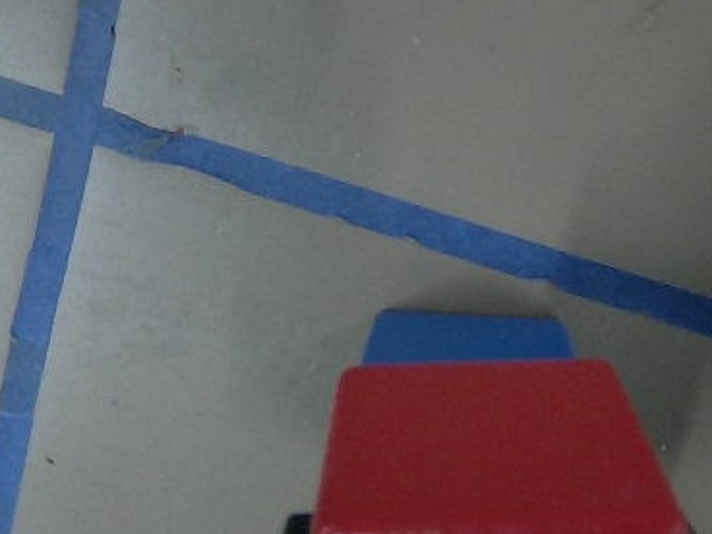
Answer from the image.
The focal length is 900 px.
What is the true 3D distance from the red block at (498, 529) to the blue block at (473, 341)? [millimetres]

96

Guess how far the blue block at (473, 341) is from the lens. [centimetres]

21.1

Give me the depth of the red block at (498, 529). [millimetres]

117

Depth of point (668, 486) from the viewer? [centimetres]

12.2

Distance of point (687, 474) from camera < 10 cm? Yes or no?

No.

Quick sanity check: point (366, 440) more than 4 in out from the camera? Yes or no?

Yes.

